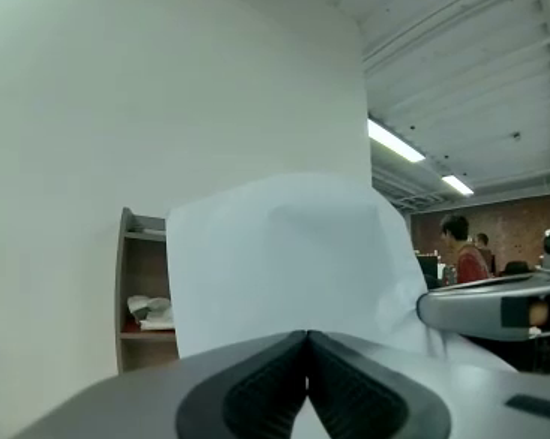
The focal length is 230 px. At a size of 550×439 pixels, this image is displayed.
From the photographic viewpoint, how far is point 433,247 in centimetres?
405.1

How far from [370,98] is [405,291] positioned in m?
2.445

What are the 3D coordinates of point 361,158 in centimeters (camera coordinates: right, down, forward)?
(42.4, -30.8, 104.0)

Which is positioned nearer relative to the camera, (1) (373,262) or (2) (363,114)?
(1) (373,262)

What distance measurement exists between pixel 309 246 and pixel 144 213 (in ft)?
1.848

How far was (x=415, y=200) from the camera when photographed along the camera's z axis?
4257mm

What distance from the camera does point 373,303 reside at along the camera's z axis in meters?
0.145

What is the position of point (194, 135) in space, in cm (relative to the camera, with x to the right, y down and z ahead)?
(-25.2, -25.6, 66.6)

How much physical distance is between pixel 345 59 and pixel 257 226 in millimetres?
1388

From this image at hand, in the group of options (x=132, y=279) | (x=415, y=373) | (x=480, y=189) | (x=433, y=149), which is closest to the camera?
(x=415, y=373)

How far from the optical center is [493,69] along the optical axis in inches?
48.26

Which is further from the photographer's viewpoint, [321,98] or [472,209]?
[472,209]

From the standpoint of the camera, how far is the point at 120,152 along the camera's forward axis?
56.1 centimetres

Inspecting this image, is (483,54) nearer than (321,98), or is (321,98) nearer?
(321,98)

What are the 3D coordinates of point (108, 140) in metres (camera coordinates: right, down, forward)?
(-0.462, -0.217, 0.547)

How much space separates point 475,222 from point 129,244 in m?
5.824

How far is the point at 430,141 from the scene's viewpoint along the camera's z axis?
2.570 meters

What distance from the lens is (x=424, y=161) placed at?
3.015 m

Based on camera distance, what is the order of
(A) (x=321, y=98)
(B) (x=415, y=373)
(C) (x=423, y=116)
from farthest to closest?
(C) (x=423, y=116)
(A) (x=321, y=98)
(B) (x=415, y=373)

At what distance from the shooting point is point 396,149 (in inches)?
84.45

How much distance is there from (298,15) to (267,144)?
867mm

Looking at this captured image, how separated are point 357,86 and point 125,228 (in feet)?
4.239

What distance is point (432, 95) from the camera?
177.2 cm
